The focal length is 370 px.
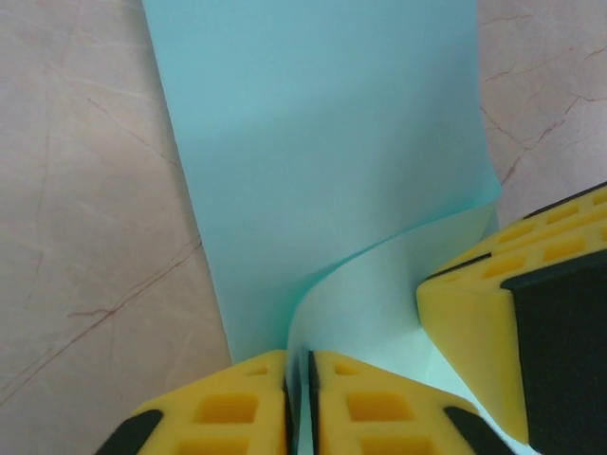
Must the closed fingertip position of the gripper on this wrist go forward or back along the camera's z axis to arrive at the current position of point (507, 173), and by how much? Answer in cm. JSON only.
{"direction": "forward", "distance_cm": 3.1}

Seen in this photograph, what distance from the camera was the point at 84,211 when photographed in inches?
3.00

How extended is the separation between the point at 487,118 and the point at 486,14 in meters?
0.033

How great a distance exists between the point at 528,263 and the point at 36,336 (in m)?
0.101

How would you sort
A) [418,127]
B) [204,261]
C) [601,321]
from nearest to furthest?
[601,321]
[204,261]
[418,127]

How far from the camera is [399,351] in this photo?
0.347ft

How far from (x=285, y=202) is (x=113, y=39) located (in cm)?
5.1

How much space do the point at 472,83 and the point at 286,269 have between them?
8.4 cm

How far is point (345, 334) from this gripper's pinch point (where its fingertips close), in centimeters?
1.5

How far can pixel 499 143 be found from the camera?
122mm

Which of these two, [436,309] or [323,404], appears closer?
[323,404]

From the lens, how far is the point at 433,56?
4.33 inches

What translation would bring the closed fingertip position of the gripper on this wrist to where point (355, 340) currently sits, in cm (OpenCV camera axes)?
(1.5, -0.5, 0.7)

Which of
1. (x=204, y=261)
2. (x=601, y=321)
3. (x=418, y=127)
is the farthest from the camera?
(x=418, y=127)

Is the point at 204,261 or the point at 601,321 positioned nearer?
the point at 601,321

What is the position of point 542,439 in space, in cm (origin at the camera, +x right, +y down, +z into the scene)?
(4.8, 4.2, 7.3)

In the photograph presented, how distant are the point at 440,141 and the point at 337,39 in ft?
0.140

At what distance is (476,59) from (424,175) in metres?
0.043

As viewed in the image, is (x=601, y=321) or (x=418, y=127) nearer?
(x=601, y=321)

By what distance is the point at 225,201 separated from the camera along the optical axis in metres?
0.087

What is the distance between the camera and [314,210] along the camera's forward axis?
0.096 meters

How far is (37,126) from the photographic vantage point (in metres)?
0.072

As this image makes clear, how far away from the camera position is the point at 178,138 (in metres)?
0.083

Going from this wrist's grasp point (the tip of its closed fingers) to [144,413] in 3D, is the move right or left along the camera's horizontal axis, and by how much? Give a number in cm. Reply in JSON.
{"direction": "left", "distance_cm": 2.7}

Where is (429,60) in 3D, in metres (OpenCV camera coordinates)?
(0.039, -0.050, 0.109)

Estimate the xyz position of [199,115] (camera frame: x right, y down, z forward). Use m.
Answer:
(-0.022, -0.026, 0.084)

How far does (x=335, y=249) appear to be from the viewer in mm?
98
